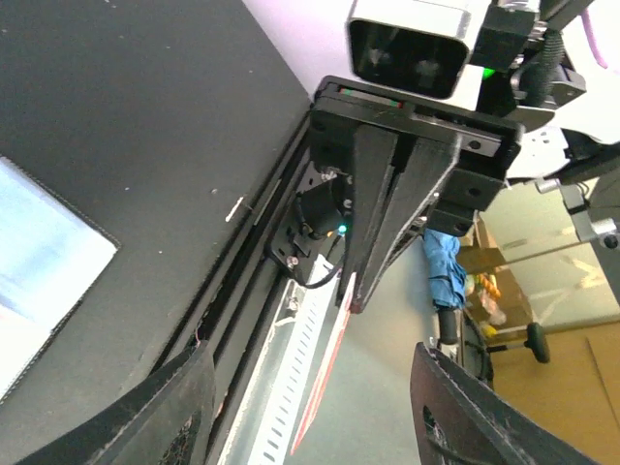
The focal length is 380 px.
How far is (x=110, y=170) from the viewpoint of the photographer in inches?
12.40

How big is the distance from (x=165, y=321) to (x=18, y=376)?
105mm

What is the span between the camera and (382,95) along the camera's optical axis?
182 mm

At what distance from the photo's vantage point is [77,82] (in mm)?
316

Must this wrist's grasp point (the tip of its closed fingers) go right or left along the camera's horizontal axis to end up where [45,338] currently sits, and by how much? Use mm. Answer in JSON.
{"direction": "left", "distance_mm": 166}

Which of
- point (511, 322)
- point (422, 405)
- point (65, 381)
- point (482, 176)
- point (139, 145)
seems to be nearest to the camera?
point (422, 405)

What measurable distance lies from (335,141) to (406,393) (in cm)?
51.0

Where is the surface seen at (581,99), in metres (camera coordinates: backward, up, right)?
(-0.305, 0.110, 0.219)

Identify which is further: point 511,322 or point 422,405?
point 511,322

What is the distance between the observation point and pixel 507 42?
123 mm

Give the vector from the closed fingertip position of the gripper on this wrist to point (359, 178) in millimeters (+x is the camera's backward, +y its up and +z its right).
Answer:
(-71, 58, 21)

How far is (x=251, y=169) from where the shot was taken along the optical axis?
46.5cm

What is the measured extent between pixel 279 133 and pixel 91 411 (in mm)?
405

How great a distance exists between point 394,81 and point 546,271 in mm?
3854

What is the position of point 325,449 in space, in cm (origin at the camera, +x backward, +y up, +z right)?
(-40.9, -23.3, 1.6)

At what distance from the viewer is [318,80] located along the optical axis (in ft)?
2.291

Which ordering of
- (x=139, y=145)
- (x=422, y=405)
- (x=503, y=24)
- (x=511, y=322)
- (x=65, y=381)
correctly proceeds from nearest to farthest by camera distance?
(x=422, y=405) < (x=503, y=24) < (x=65, y=381) < (x=139, y=145) < (x=511, y=322)

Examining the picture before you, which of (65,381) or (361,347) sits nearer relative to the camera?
(65,381)

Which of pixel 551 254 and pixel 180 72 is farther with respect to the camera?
pixel 551 254

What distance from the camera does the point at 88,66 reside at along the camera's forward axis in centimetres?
33.0

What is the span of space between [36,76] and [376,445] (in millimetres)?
527

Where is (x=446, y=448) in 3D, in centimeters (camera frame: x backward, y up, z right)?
(-7.8, -4.4, 2.8)

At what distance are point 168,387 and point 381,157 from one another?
13.0cm

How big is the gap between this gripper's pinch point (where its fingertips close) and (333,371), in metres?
0.392

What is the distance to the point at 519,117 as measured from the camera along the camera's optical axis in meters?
0.249

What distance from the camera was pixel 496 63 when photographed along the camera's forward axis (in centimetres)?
13.6

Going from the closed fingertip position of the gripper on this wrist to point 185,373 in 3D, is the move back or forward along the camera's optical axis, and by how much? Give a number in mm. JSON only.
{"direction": "back", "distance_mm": 21}
